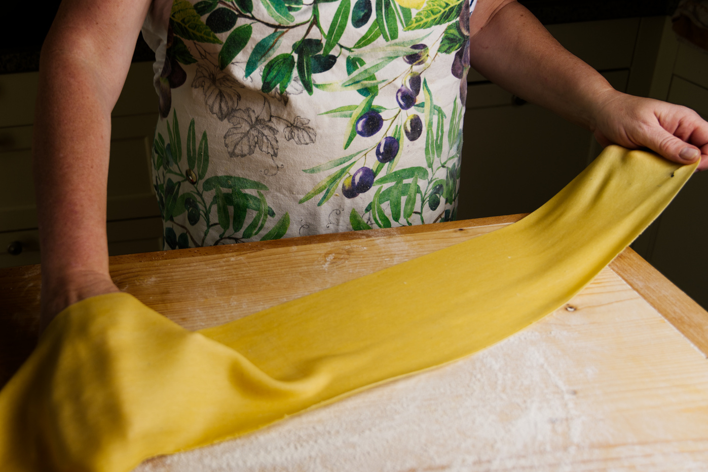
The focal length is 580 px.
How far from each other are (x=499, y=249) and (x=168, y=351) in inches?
14.1

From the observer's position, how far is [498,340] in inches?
19.5

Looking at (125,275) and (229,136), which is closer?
(125,275)

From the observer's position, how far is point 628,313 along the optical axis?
0.52 meters

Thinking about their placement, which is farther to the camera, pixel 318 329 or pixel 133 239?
pixel 133 239

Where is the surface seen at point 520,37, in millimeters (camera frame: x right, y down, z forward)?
(238, -283, 831)

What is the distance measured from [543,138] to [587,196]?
109 centimetres

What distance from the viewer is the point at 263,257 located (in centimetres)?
60

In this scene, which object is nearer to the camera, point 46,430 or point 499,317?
point 46,430

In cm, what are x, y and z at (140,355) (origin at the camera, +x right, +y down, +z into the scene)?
(-15, 8, 40)

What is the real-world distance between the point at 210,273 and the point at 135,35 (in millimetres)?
277

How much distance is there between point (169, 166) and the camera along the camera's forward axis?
2.48 feet

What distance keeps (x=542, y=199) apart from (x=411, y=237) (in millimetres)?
1245

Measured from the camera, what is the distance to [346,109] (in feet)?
2.25

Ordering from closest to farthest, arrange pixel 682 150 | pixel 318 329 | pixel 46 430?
pixel 46 430 → pixel 318 329 → pixel 682 150

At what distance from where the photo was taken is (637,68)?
1649mm

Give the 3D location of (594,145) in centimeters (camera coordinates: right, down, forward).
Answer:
(72, -27, 175)

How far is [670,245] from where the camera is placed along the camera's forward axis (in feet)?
5.54

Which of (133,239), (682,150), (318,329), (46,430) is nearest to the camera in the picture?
(46,430)

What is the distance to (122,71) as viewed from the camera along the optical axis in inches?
23.8

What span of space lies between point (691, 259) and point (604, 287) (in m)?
1.26

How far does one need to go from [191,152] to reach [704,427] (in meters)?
0.58

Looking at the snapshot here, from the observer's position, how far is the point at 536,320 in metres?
0.51
